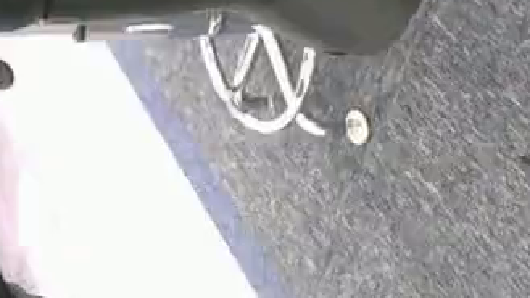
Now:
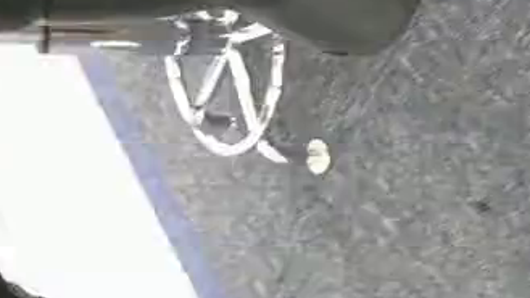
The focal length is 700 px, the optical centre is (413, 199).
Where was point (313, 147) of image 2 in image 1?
[351, 118]
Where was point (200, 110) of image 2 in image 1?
[237, 91]
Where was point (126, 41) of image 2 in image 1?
[158, 24]
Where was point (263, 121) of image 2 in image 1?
[299, 94]
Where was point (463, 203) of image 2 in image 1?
[506, 160]
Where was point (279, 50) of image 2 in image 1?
hidden
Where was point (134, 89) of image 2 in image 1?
[171, 78]
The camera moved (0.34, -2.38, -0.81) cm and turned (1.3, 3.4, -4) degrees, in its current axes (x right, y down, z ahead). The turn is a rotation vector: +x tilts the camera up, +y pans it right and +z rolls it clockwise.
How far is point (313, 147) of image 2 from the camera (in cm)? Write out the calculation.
Same point in image 1: (351, 118)
Lens distortion: small
Without the rotation = (351, 118) rotated by (-1.3, -3.4, 4) degrees = (314, 128)
Parallax in y = 128 − 147 = -19 px
Pixels from centre = 128 − 199 = -71 px
Depth = (focal length × move down − pixels from centre × move ahead) / parallax = (700 × (-2.38) − (-71) × (-0.81)) / (-19) = (-1666 − 57.51) / (-19) = -1723.51 / (-19) = 90.7 cm
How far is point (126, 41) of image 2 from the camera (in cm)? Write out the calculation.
Same point in image 1: (158, 24)
Lens distortion: small
Without the rotation = (158, 24) rotated by (-1.3, -3.4, 4) degrees = (124, 18)
Parallax in y = 18 − 41 = -23 px
Pixels from centre = 18 − 199 = -181 px
Depth = (focal length × move down − pixels from centre × move ahead) / parallax = (700 × (-2.38) − (-181) × (-0.81)) / (-23) = (-1666 − 146.61) / (-23) = -1812.61 / (-23) = 78.8 cm
